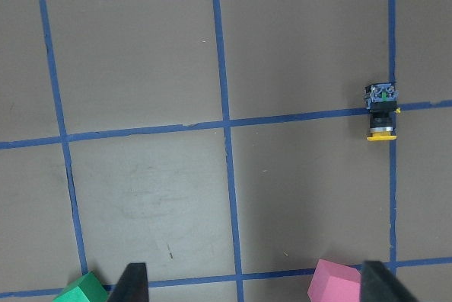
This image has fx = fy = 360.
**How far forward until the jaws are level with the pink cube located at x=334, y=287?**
304 millimetres

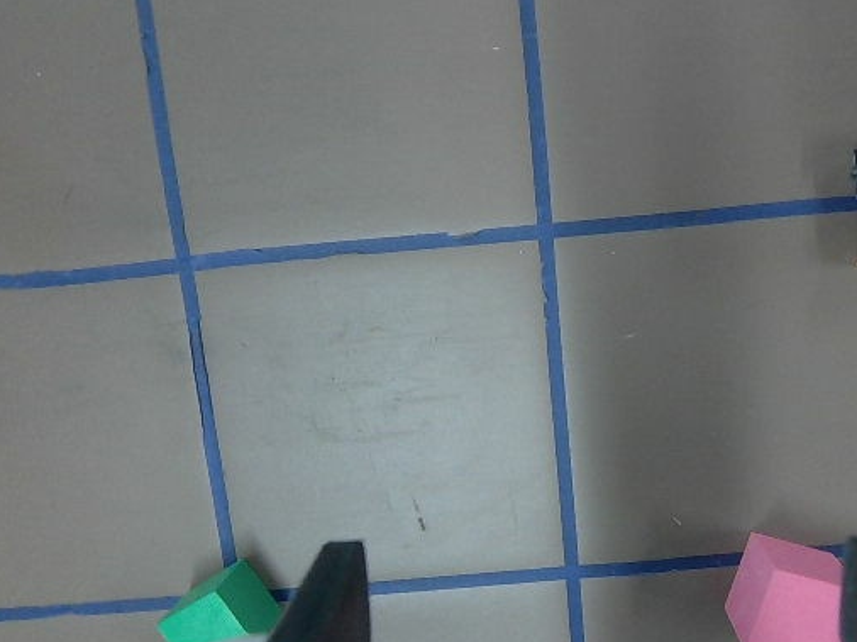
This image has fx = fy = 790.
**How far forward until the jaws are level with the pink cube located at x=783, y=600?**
304 millimetres

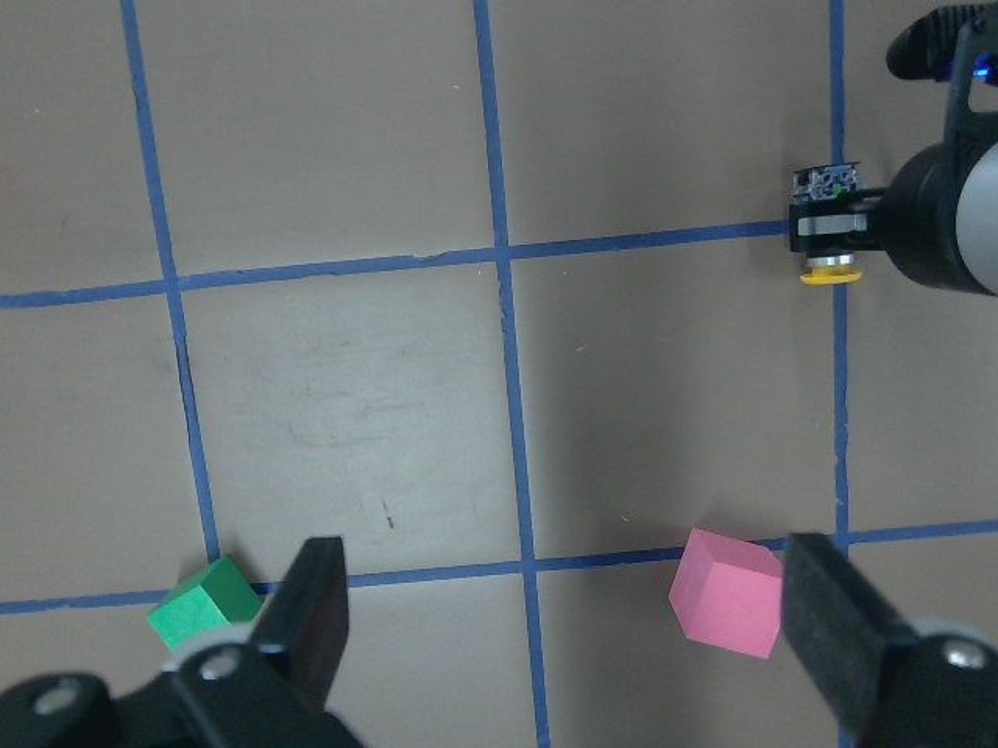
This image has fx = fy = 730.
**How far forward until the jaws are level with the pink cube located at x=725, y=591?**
306 millimetres

